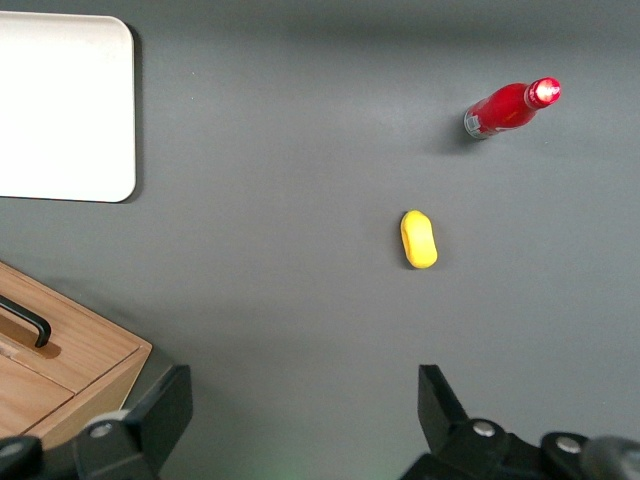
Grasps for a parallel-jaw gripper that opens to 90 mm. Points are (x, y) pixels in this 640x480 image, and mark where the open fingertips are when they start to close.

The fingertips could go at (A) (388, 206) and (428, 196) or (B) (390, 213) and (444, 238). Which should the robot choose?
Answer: B

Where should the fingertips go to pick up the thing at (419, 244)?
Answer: [[395, 243], [435, 234]]

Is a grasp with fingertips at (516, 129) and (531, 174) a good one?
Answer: No

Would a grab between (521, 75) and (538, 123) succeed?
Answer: Yes

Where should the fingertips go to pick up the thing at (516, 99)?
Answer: [[518, 78], [535, 123]]

